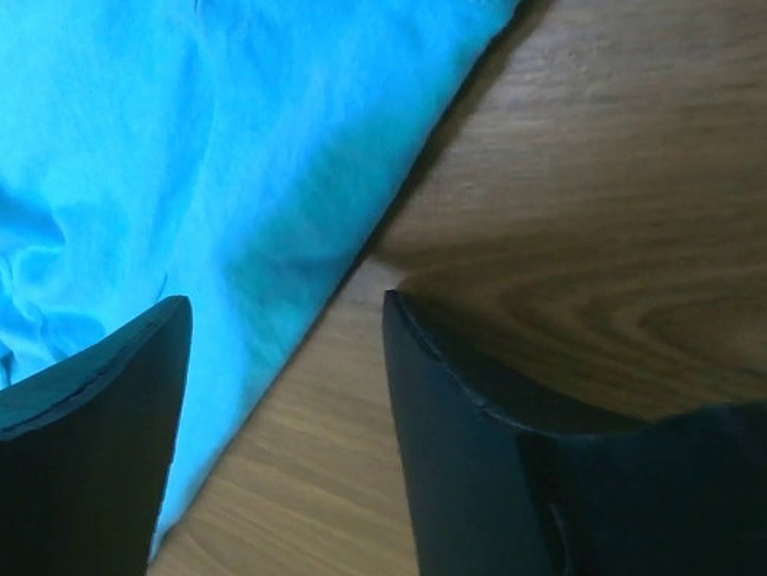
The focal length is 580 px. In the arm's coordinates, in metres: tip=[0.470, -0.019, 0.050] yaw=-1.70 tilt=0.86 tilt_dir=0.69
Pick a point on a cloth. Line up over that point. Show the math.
Cloth: pixel (197, 76)
Spot straight below the gripper: (322, 287)
Gap right in the image: about -0.041 m
Gap up in the image: about 0.056 m
Image right, in the arm's axes = (cos(yaw), sin(yaw)) = (cos(-1.70), sin(-1.70)) = (-0.129, -0.992)
Image up, in the arm's axes = (-sin(yaw), cos(yaw)) = (0.992, -0.129)
Move = gap right * image right + gap up * image up = -0.041 * (-0.129, -0.992) + 0.056 * (0.992, -0.129) = (0.061, 0.033) m
Goal = tip + move = (0.470, -0.019) + (0.061, 0.033) = (0.531, 0.014) m
Distance to move = sqrt(0.061^2 + 0.033^2) = 0.069 m
Lined up to begin with (within 0.02 m)? 0.069 >= 0.02, so no
